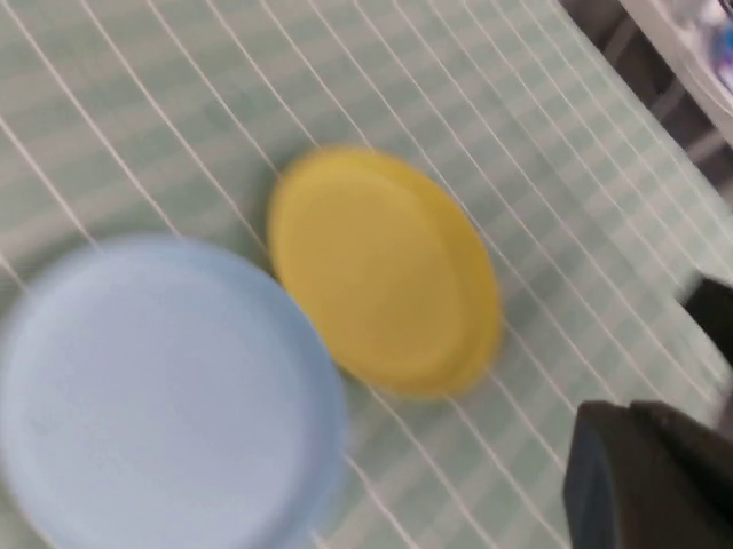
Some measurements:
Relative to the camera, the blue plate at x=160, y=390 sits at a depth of 0.378 m.
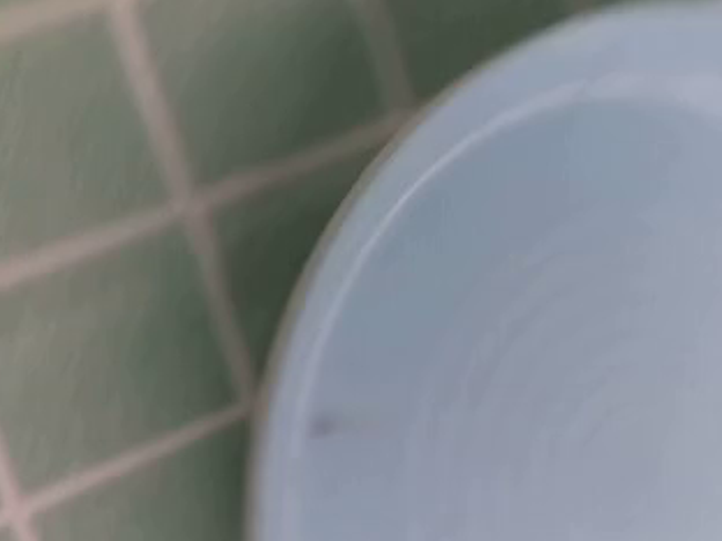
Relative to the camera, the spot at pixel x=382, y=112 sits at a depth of 0.276 m.
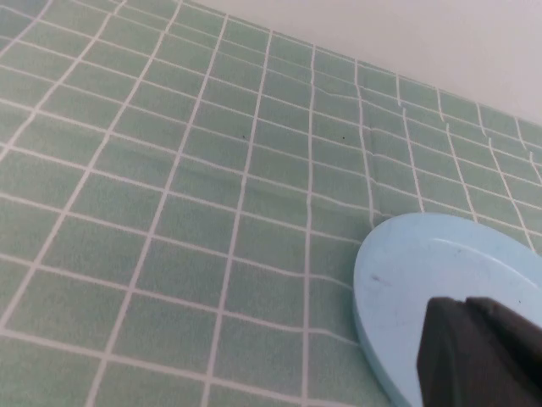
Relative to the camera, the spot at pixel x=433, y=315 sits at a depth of 0.109 m.
